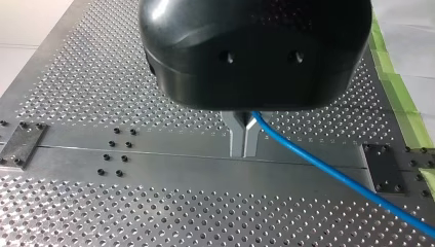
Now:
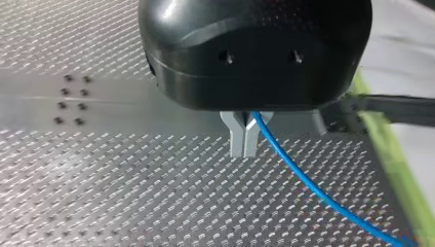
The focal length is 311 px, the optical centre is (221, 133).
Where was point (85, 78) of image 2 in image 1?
[132, 131]
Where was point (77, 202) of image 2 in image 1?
out of view
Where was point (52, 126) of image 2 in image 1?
[95, 177]
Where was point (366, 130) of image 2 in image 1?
[428, 191]
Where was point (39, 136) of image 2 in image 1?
[84, 185]
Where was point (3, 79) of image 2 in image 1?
[62, 132]
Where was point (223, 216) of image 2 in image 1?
out of view
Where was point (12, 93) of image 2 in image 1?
[68, 144]
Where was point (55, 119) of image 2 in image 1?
[99, 171]
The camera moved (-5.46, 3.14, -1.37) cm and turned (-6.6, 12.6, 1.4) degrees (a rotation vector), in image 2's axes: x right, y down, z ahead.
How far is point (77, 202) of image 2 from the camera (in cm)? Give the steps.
Match in image 1: out of view, so can't triangulate
Depth by eye ≈ 42.0 cm
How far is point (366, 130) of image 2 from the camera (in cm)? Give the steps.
Match in image 1: (428, 191)
Lens distortion: small
Without the rotation = (428, 191) rotated by (6.6, -12.6, -1.4) degrees = (340, 147)
Disparity in x = 340 - 366 = -26 px
Pixels from centre = 340 - 221 = 119 px
Depth = (focal length × move right - pixels from centre × move ahead) / disparity = (311 × (-5.46) - 119 × (-1.37)) / (-26) = (-1698.06 - (-163.03)) / (-26) = -1535.03 / (-26) = 59.0 cm
